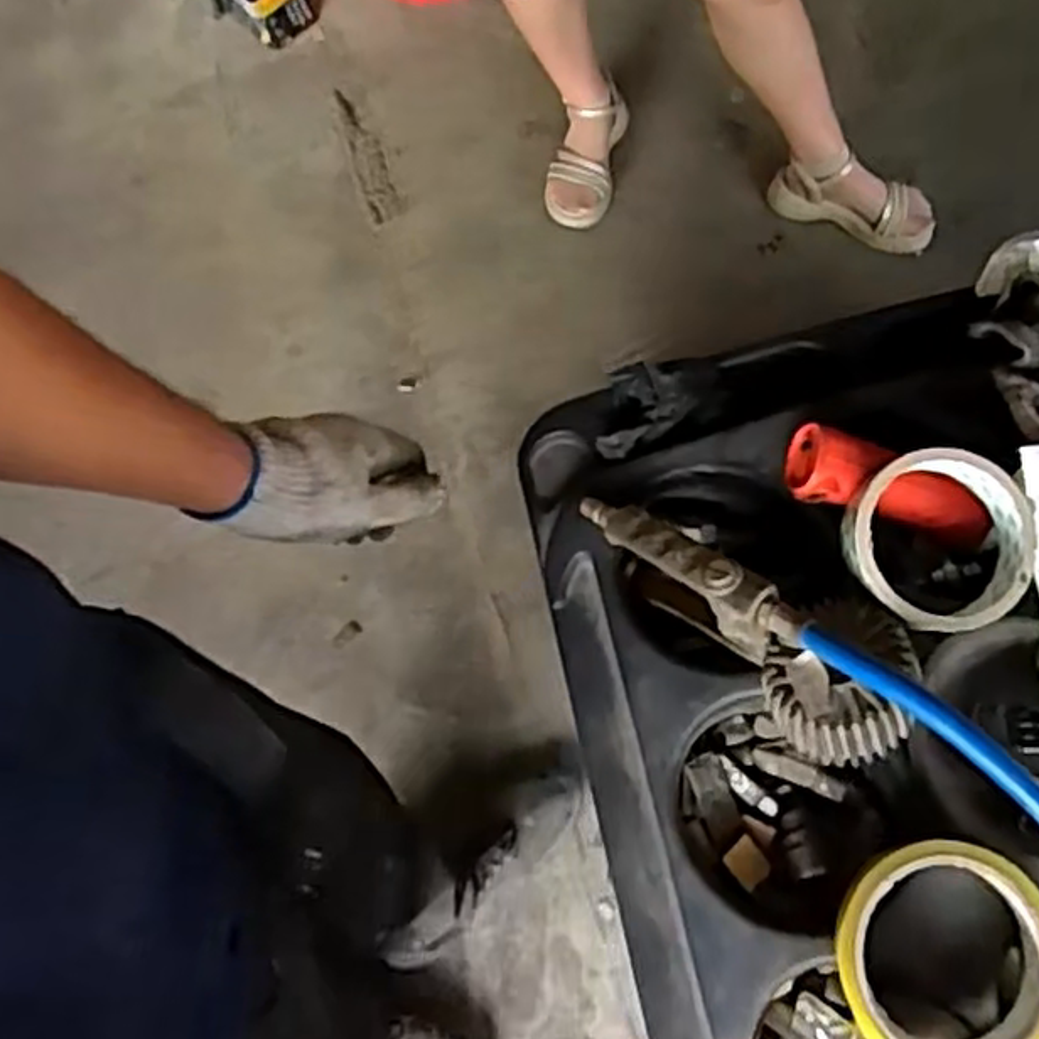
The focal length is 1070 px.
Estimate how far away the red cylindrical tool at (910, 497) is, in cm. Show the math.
Opposite edges: (785, 457), (990, 516)
Actual span across the line of sight: about 11.4 cm
Span in pixels = sqrt((990 - 785)^2 + (516 - 457)^2) = 213 px
Distance = focal length * actual span / span in pixels = 1070 * 11.4 / 213 = 57.3 cm
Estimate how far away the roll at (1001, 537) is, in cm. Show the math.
Opposite edges: (843, 540), (1036, 540)
Actual span across the line of sight: about 9.4 cm
Span in pixels = 1036 - 843 = 193 px
Distance = focal length * actual span / span in pixels = 1070 * 9.4 / 193 = 52.1 cm
